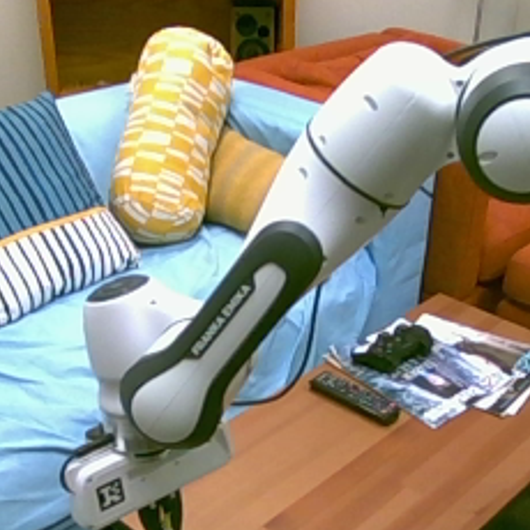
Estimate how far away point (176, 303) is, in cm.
92.4
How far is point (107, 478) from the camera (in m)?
0.984
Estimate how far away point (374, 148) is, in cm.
75.5
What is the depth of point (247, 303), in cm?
79.5
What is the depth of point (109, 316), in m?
0.912
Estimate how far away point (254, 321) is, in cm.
80.2
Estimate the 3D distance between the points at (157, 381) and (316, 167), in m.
0.238
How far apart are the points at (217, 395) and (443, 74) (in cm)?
33.4
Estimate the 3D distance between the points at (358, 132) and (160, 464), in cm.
44.5
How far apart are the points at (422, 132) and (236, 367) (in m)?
0.256
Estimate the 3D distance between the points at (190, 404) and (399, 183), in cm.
26.9
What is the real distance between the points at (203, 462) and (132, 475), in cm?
9.3
